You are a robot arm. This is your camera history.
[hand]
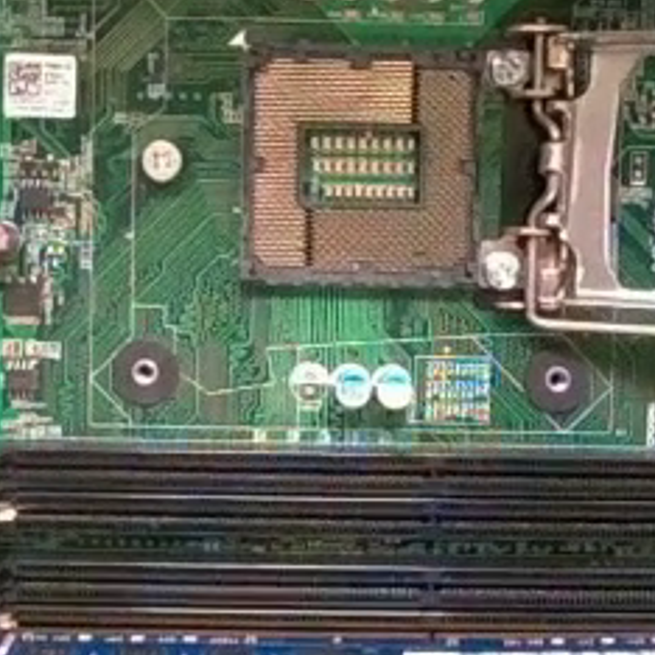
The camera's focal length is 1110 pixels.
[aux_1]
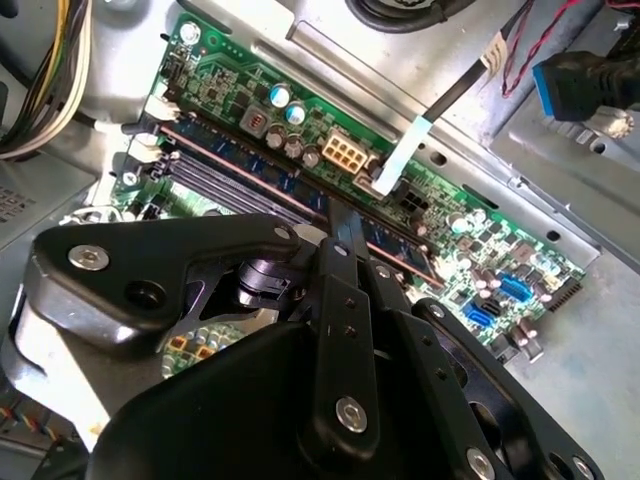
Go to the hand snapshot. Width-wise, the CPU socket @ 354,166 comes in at 40 millimetres.
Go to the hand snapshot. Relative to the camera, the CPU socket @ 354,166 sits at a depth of 199 millimetres.
